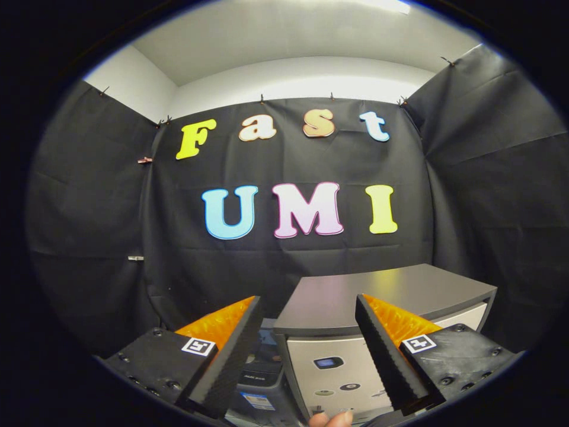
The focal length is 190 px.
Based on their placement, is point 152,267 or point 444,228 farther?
point 152,267

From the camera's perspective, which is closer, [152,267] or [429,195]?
[429,195]

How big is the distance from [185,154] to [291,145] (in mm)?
698

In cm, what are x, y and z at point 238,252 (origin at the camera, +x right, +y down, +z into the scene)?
(-24.2, 23.0, 97.1)

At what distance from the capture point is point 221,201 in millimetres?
1027

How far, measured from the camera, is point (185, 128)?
115.9 centimetres

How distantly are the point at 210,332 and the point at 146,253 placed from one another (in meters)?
1.26

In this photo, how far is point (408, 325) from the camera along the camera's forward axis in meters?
0.08

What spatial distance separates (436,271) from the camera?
1.173 ft

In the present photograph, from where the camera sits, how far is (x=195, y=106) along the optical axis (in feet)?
4.04

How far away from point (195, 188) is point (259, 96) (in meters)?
0.87

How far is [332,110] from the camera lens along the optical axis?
42.37 inches

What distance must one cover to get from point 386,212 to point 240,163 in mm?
858

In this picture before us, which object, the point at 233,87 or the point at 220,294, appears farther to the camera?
the point at 233,87

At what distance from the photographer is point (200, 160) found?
3.576ft

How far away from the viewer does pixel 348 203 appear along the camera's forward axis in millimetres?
966

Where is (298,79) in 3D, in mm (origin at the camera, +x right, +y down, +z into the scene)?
(61, -1215, 1171)

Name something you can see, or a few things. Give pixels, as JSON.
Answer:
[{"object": "washing machine", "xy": [382, 296]}]
